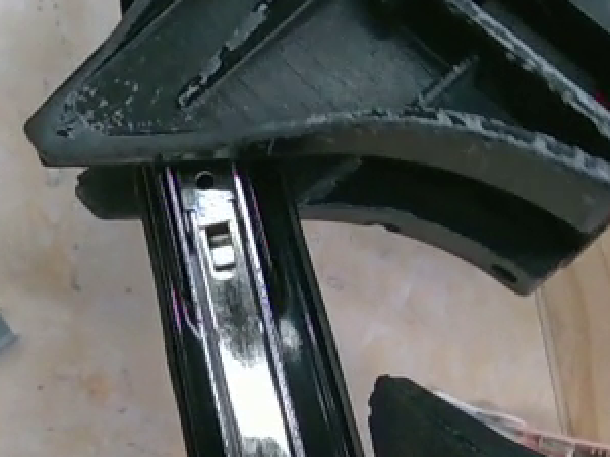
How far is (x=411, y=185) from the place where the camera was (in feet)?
0.67

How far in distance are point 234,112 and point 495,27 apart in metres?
0.05

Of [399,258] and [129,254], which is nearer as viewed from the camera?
[129,254]

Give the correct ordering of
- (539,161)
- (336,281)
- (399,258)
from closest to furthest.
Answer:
1. (539,161)
2. (336,281)
3. (399,258)

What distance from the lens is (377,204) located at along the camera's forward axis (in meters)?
0.20

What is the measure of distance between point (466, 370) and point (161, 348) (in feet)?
0.61

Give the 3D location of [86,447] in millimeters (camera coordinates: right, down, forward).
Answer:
(-84, 85, 295)

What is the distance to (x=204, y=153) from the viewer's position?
0.17m

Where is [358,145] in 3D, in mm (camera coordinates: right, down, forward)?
(10, -17, 166)

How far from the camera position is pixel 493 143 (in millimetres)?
151

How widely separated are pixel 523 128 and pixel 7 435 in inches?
8.32

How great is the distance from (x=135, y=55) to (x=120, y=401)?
17.4 cm

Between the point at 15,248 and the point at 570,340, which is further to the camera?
the point at 570,340

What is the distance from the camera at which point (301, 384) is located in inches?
6.47

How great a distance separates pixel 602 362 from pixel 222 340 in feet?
1.12

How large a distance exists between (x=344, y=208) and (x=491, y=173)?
5.1 centimetres

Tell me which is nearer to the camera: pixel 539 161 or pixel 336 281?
pixel 539 161

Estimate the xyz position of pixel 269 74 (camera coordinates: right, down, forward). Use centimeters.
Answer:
(-0.8, -3.2, 16.9)

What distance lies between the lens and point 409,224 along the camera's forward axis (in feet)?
0.68

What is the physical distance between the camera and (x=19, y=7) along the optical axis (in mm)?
299

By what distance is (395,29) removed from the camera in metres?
0.17

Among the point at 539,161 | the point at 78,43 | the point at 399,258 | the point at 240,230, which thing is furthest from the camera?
the point at 399,258

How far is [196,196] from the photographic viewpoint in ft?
0.57
